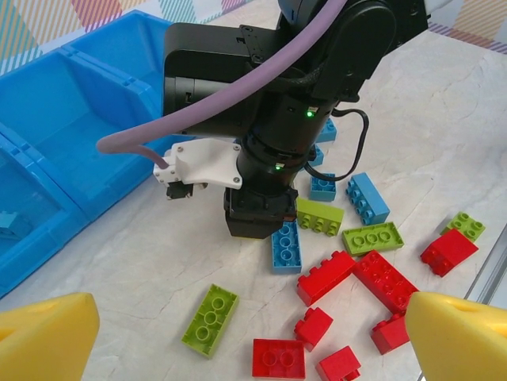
[request] If the small blue lego at pixel x=322, y=190 slides left in the image, does the sideways gap between it and the lime brick at pixel x=204, y=331 get smaller?
[reply] Yes.
[request] Seen by the camera, which item is not farther right, the lime brick at pixel x=204, y=331 or the blue brick at pixel x=363, y=194?
[reply] The lime brick.
